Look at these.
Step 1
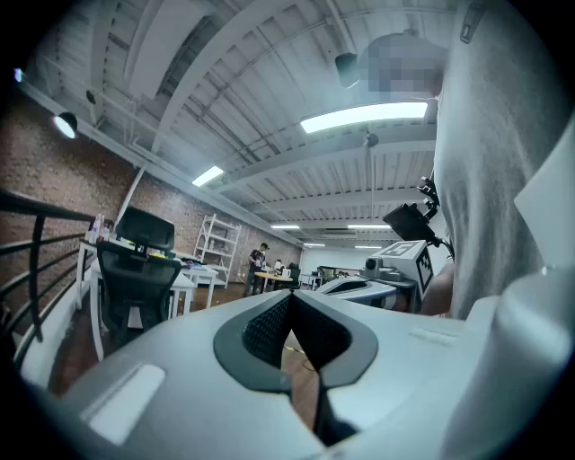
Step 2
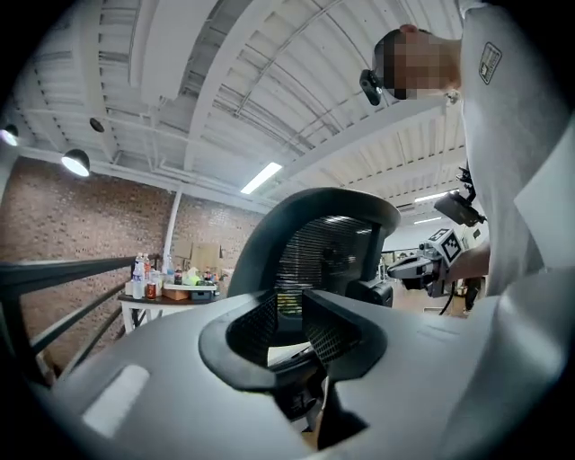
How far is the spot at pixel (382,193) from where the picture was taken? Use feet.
12.0 feet
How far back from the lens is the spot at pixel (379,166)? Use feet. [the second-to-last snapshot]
7.0 feet
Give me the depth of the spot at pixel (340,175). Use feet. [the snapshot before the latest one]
8.5 feet
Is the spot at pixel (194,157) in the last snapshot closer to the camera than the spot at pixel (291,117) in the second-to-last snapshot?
no
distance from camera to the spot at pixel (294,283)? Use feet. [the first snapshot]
13.6 feet
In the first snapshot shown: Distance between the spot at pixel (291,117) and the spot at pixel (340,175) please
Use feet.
5.0 feet
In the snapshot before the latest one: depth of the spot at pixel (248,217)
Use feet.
16.6 feet
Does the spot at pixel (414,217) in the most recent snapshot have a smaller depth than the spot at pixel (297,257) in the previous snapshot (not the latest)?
yes
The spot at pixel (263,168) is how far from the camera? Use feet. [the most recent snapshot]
6.5 feet
